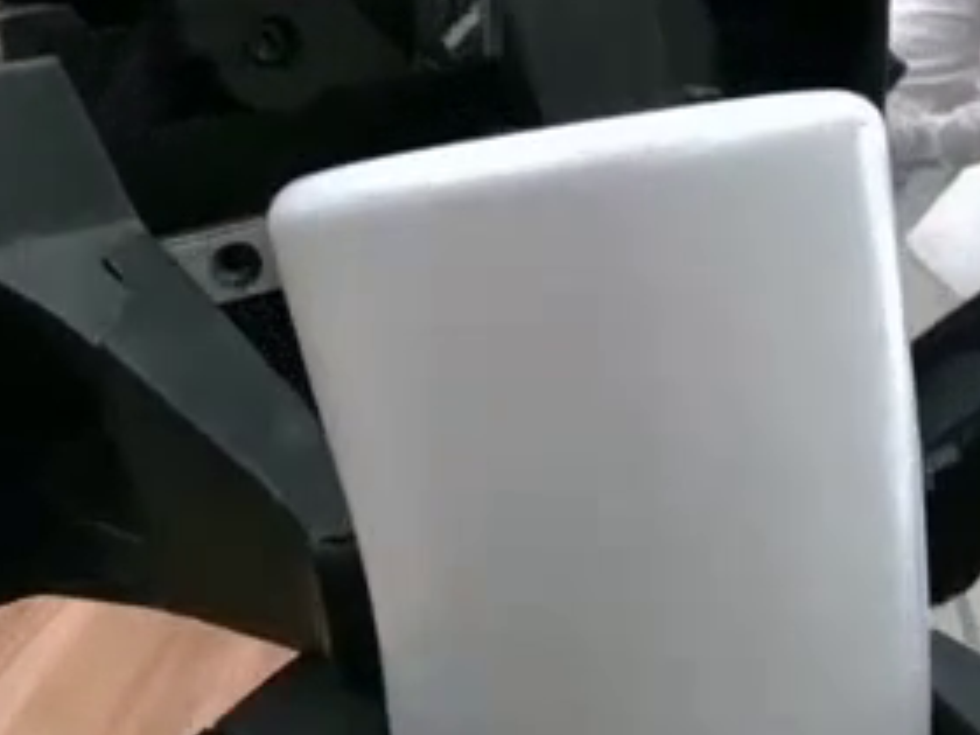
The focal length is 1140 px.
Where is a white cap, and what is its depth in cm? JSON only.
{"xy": [614, 484], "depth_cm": 7.0}
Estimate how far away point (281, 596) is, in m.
0.102
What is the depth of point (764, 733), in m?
0.074
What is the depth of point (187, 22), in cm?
15.6
